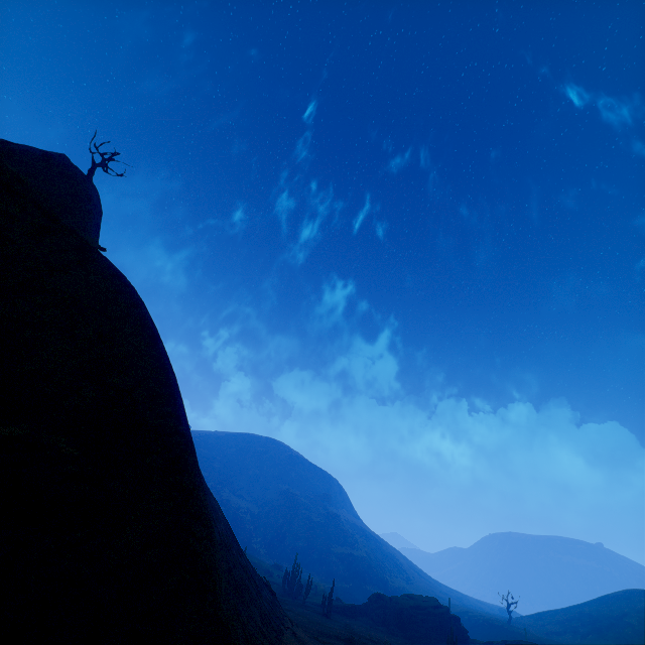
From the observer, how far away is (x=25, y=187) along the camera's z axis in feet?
37.3

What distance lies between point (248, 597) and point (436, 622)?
141 feet

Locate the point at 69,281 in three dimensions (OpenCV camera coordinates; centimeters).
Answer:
(-855, -138, 1088)

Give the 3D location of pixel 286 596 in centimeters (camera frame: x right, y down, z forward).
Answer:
(-554, 4237, 4994)

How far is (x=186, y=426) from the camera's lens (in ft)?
36.2

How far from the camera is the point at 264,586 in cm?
2714

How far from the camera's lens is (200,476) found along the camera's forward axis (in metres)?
10.5

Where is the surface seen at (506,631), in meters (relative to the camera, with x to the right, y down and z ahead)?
(38.35, 64.41, 67.25)

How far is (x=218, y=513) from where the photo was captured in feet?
66.5

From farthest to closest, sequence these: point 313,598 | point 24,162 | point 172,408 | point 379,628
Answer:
point 313,598 > point 379,628 > point 24,162 > point 172,408

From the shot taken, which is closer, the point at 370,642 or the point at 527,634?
the point at 370,642

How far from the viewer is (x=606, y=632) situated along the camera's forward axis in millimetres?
65125

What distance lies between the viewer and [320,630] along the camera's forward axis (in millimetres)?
30656

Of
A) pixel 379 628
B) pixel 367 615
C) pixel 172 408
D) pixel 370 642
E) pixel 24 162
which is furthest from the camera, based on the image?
pixel 367 615

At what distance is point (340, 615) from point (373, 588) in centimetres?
3724

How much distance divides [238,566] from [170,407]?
14.5 m

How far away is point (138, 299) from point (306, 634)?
2895cm

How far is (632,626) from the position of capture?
64.4 metres

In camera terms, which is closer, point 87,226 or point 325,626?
point 87,226

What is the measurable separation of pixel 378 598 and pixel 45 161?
222 feet

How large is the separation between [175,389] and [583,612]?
11177cm

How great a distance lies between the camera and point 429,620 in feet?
147

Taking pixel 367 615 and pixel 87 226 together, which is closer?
pixel 87 226
